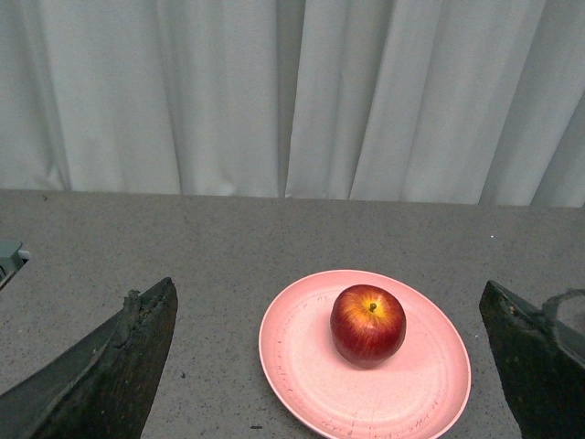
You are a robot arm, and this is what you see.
Q: between the apple seen at (367, 324) and the spot at (50, 366) which is further from camera
A: In this photo, of the apple seen at (367, 324) and the spot at (50, 366), the more distant one is the apple seen at (367, 324).
Q: What's the z-distance of the spot at (508, 24) from the camera?
A: In camera coordinates, the spot at (508, 24) has a depth of 551 mm.
Q: Please tell me the depth of the spot at (108, 426) as seen from the camera.
A: The spot at (108, 426) lies at roughly 70 mm from the camera.
